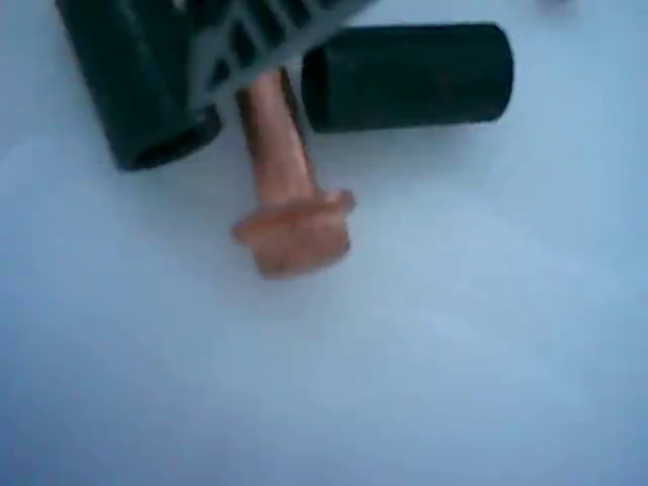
Prompt: How far away from the viewer does the point at x=452, y=137 sit? Measure in centimeters. Just the number.
Response: 17.1

